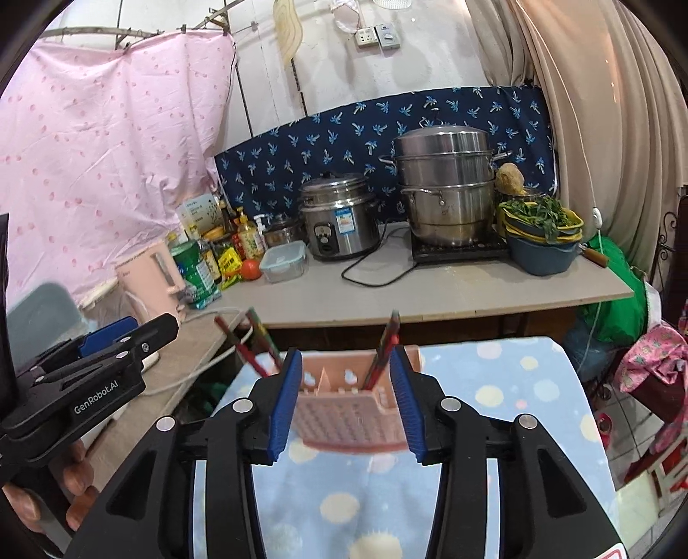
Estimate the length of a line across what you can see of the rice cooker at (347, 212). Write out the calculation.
Real size ≈ 23.9 cm
Opposite edges: (305, 223), (377, 205)
Size in the image = √((377 - 305)² + (223 - 205)²) = 74 px
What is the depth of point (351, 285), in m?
0.710
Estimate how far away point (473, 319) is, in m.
0.613
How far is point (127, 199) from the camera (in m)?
0.619
